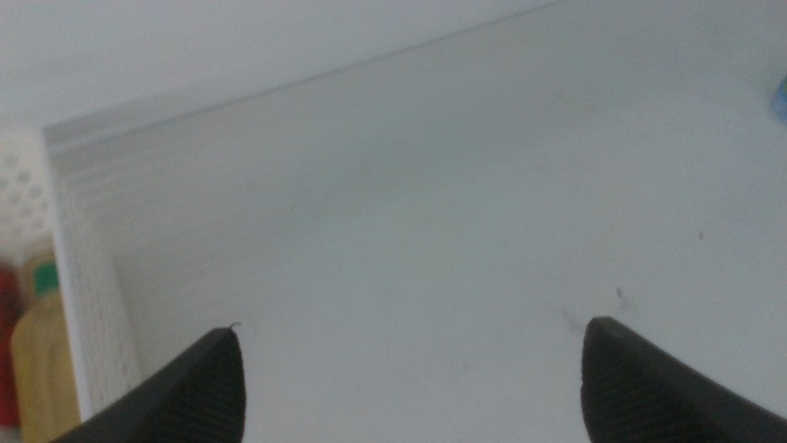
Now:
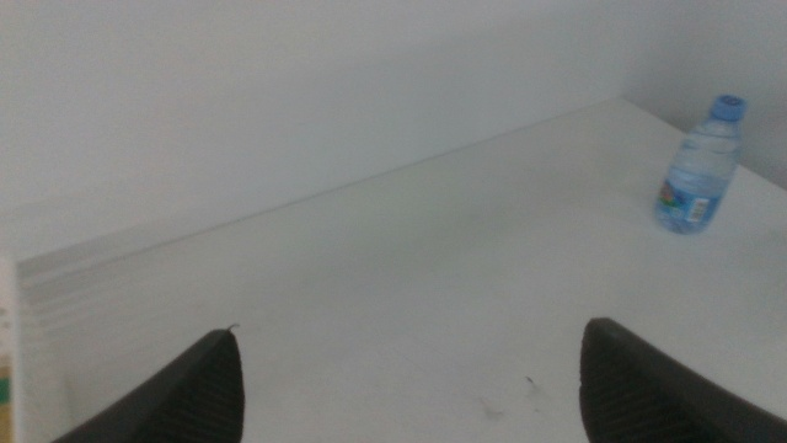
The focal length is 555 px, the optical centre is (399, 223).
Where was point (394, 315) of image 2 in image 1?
[466, 209]
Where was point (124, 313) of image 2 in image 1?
[170, 188]
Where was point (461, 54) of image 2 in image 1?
out of view
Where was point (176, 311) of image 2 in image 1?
[226, 190]
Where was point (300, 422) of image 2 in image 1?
[367, 321]
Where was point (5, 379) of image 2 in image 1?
[49, 259]
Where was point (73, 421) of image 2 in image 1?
[126, 305]
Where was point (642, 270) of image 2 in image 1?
[753, 170]
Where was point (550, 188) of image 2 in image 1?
[649, 64]
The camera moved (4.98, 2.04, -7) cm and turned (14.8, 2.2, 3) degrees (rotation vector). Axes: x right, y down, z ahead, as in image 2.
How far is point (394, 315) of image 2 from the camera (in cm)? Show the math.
In image 1: (466, 209)
Lens distortion: small
Without the rotation = (466, 209) rotated by (-14.8, -2.2, -3) degrees = (449, 351)
Parallax in x = 449 − 394 = 55 px
Pixels from centre = 449 − 399 = 50 px
Depth = (focal length × move right − pixels from centre × move ahead) / parallax = (555 × 4.98 − 50 × (-7)) / 55 = (2763.9 − (-350)) / 55 = 3113.9 / 55 = 56.6 cm
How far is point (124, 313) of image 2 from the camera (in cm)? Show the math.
In image 1: (170, 188)
Lens distortion: small
Without the rotation = (170, 188) rotated by (-14.8, -2.2, -3) degrees = (142, 347)
Parallax in y = 347 − 313 = 34 px
Pixels from centre = 347 − 223 = 124 px
Depth = (focal length × move down − pixels from centre × move ahead) / parallax = (555 × 2.04 − 124 × (-7)) / 34 = (1132.2 − (-868)) / 34 = 2000.2 / 34 = 58.8 cm
